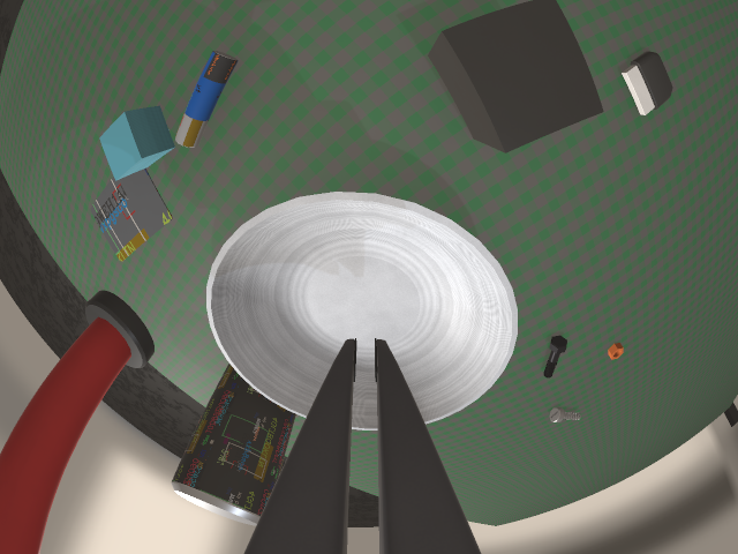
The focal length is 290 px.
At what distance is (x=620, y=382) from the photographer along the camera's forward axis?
0.680 feet

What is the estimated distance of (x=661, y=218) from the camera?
0.121 m

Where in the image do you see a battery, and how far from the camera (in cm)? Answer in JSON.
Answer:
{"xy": [204, 98], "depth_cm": 10.5}

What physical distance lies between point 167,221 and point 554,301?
0.839ft

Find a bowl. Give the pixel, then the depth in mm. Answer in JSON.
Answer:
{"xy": [364, 293], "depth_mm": 168}

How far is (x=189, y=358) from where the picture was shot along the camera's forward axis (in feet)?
0.765

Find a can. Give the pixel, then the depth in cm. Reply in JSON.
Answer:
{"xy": [234, 451], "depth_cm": 13.9}

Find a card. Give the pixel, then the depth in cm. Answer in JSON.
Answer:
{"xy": [130, 212], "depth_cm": 15.4}

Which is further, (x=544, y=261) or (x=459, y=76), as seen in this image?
(x=544, y=261)

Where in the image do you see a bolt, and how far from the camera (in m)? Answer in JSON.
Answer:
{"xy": [556, 347], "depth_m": 0.170}

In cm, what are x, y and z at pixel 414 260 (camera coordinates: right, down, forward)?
(2.4, -0.9, 15.2)

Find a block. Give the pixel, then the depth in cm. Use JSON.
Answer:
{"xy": [516, 74], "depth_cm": 6.8}

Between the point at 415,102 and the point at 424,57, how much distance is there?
0.88 inches

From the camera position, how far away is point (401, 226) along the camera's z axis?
12.9 cm

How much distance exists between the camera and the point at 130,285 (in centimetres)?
19.3

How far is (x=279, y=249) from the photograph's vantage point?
143 mm

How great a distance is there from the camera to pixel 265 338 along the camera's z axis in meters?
0.173

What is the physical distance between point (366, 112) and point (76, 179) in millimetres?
235

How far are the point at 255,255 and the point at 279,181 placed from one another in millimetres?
40

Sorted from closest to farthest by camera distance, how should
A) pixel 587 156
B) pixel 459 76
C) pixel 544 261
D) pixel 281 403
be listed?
1. pixel 459 76
2. pixel 587 156
3. pixel 544 261
4. pixel 281 403

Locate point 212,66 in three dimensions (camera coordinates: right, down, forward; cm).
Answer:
(-7.1, -9.6, 9.6)

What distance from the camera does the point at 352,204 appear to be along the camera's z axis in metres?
0.110
